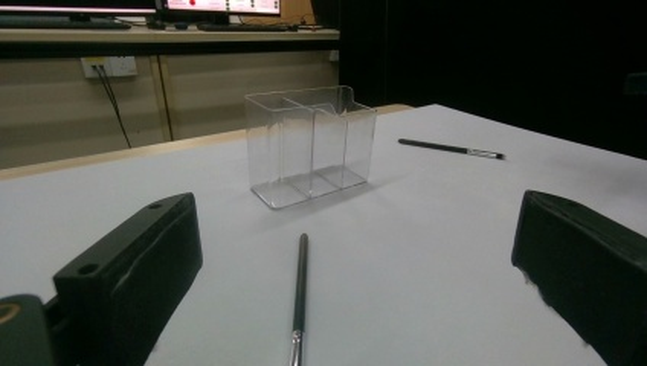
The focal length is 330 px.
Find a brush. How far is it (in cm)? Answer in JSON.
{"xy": [301, 290], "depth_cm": 23.0}
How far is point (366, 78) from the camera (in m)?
1.527
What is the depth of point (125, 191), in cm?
34.2
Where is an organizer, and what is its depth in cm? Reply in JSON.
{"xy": [312, 144], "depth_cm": 30.8}
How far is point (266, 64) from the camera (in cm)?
163.2
